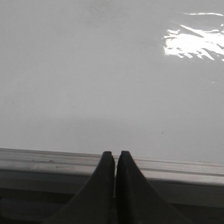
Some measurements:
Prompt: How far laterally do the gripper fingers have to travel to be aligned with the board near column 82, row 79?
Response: 3.1 centimeters to the left

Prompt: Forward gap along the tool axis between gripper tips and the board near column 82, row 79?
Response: 12.7 centimeters

